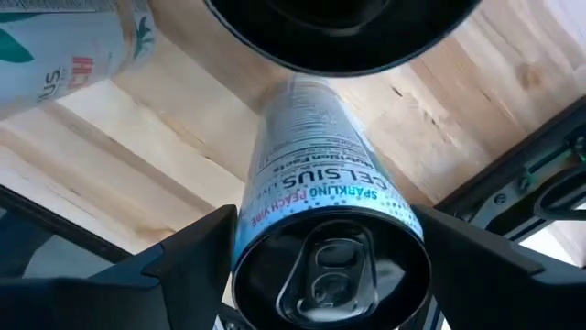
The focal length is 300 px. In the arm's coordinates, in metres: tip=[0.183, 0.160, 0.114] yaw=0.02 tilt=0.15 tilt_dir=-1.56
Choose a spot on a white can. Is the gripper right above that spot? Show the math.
White can: at (315, 174)
Where the gripper would land: (326, 215)
Error right in the image ≈ -0.006 m
Error up in the image ≈ 0.024 m
Image right, in the arm's axes = (cos(yaw), sin(yaw)) = (cos(0.02), sin(0.02)) = (1.000, 0.020)
Image up, in the arm's axes = (-sin(yaw), cos(yaw)) = (-0.020, 1.000)
Move = error right × image right + error up × image up = -0.006 × (1.000, 0.020) + 0.024 × (-0.020, 1.000) = (-0.006, 0.024) m
Goal = tip + move = (0.183, 0.160) + (-0.006, 0.024) = (0.177, 0.184) m
Length of the move = √((-0.006)² + 0.024²) = 0.025 m
Lined up (within 0.02 m)? 0.025 ≥ 0.02, so no
